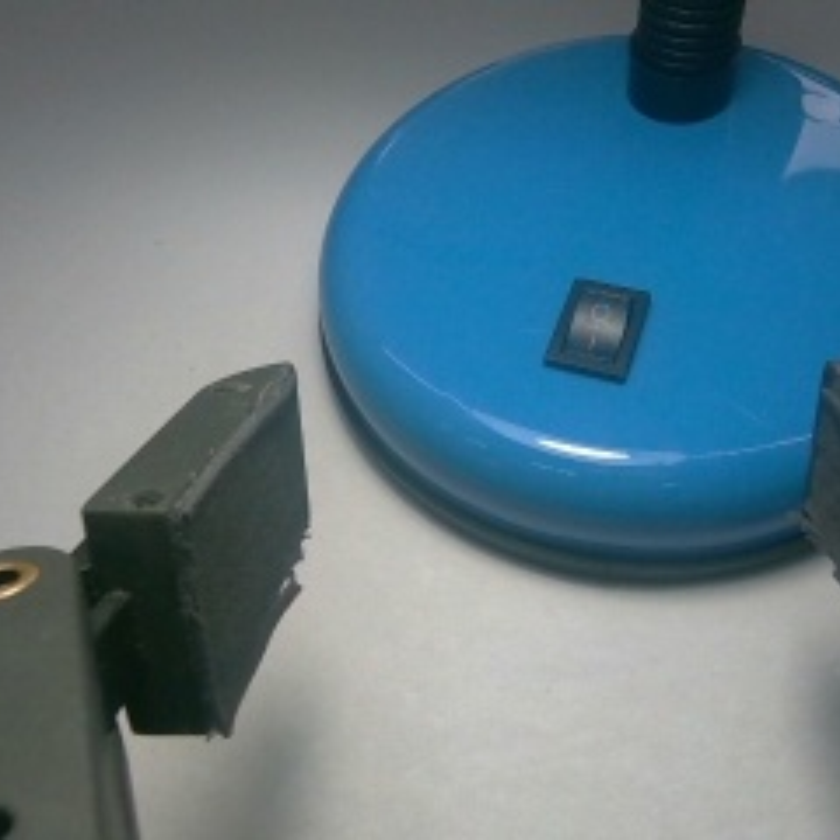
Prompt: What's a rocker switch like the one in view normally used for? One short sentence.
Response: It's used to turn an electrical device on or off.

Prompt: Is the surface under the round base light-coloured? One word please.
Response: Yes

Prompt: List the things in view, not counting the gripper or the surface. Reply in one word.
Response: Lamp

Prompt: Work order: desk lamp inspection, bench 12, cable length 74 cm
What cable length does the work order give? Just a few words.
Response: 74 cm

